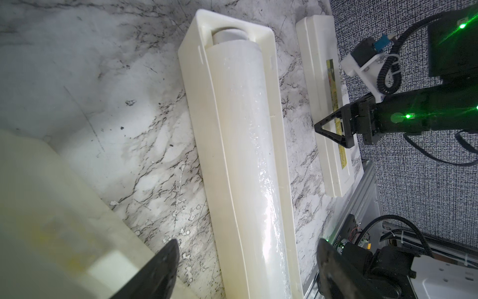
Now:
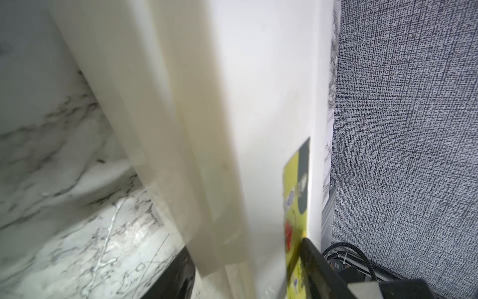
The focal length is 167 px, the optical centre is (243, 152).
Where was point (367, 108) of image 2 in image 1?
hidden
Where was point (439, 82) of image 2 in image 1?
hidden
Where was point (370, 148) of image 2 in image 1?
hidden
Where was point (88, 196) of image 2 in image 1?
[169, 164]
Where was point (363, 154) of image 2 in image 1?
hidden
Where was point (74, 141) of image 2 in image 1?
[160, 139]
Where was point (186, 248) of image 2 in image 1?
on the gripper
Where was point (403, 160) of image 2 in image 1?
hidden
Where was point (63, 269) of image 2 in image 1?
[164, 199]
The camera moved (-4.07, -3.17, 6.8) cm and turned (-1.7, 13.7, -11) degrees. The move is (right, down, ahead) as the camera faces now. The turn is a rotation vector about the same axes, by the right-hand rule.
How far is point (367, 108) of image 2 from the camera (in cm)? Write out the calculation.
Same point in image 1: hidden, so can't triangulate
Depth by eye ≈ 42.4 cm
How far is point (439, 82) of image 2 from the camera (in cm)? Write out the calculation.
Same point in image 1: hidden, so can't triangulate
Depth by eye ≈ 33.1 cm
